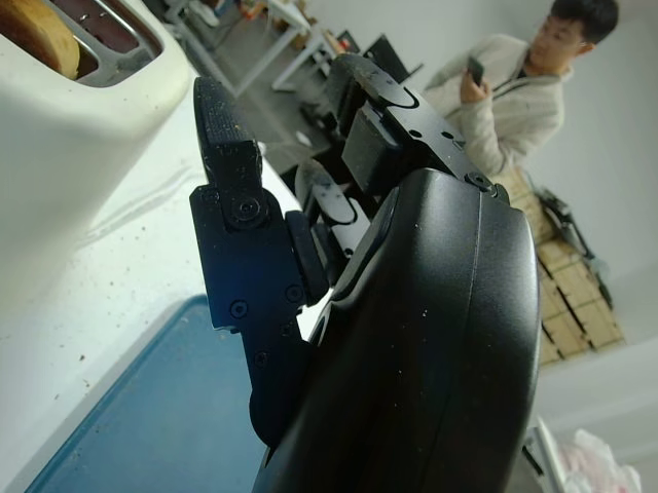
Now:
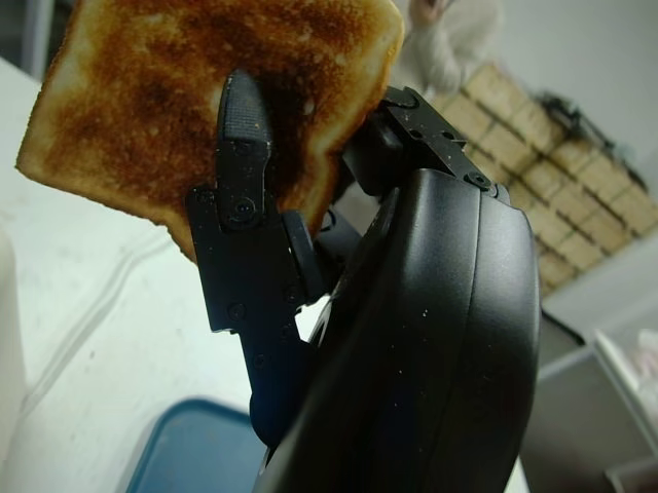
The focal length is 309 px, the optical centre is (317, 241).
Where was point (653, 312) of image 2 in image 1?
[589, 424]
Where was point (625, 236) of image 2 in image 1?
[582, 345]
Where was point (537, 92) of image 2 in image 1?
[538, 188]
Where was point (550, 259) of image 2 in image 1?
hidden
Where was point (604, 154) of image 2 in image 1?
[582, 262]
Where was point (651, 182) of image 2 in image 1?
[616, 302]
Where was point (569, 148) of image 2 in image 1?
[553, 247]
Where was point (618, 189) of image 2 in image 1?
[587, 298]
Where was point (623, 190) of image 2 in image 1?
[591, 300]
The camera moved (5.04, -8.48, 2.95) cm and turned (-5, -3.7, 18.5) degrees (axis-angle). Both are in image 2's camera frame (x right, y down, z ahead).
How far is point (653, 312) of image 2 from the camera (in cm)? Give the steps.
In image 1: (589, 424)
Lens distortion: too large to triangulate
Estimated depth: about 250.7 cm
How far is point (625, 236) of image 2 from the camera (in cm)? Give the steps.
In image 1: (582, 345)
Lens distortion: too large to triangulate
Estimated depth: about 234.6 cm
